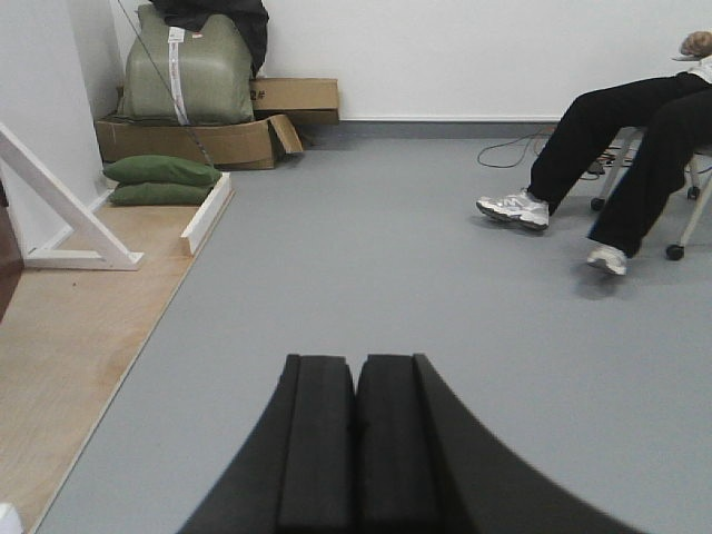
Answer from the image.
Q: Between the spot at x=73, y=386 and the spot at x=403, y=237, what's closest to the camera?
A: The spot at x=73, y=386, I think.
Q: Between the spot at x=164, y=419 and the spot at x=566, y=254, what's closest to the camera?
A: The spot at x=164, y=419, I think.
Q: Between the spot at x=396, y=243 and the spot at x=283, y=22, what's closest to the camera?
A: The spot at x=396, y=243, I think.
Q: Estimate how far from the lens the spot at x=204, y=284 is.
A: Estimated at 1.88 m.
